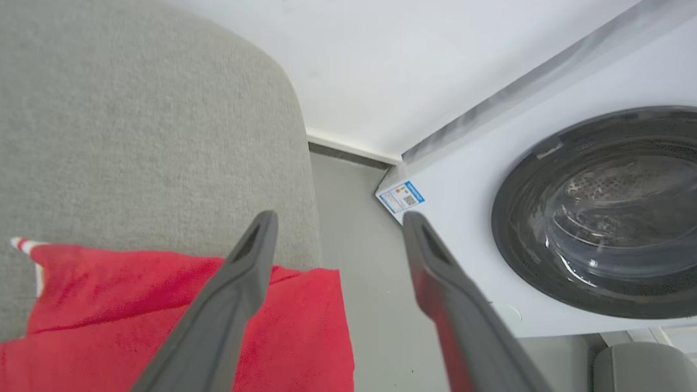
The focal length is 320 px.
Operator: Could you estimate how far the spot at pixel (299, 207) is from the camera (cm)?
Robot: The camera sees the spot at pixel (299, 207) at a depth of 31.0 cm.
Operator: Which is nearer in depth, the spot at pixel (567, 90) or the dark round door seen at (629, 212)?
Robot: Of the two, the spot at pixel (567, 90) and the dark round door seen at (629, 212), the one nearest the camera is the spot at pixel (567, 90).
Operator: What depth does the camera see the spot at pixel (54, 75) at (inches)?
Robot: The range from the camera to the spot at pixel (54, 75) is 7.9 in.
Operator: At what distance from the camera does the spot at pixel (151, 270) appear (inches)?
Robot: Seen from the camera, the spot at pixel (151, 270) lies at a depth of 7.3 in.
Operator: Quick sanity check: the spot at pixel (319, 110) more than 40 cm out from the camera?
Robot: yep
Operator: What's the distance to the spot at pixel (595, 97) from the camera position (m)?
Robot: In this image, the depth of the spot at pixel (595, 97) is roughly 0.486 m.
